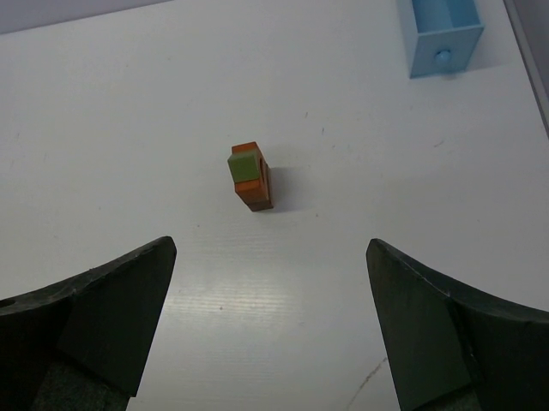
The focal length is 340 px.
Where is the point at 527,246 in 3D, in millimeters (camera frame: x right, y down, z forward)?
(265, 47, 359)

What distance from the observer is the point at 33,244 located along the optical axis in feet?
1.598

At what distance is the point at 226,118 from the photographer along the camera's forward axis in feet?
1.634

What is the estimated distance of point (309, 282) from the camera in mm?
393

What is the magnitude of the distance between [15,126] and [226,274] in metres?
0.484

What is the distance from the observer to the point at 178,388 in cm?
37.9

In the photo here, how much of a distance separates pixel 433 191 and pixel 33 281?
0.547m

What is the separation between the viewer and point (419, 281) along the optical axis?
0.304 ft

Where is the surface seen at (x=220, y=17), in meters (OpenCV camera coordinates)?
(-0.107, -0.320, 0.576)

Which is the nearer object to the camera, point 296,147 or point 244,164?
point 244,164

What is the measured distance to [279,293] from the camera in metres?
0.395

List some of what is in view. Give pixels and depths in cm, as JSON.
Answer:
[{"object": "tower", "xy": [250, 177], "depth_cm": 36.7}, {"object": "light blue box", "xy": [442, 34], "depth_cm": 39.1}]

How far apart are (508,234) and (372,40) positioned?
0.324m

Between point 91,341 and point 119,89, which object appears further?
point 119,89

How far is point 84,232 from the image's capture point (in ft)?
1.565

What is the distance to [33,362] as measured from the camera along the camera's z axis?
0.219ft

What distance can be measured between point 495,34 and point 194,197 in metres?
0.470

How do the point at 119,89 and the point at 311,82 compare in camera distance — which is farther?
the point at 119,89
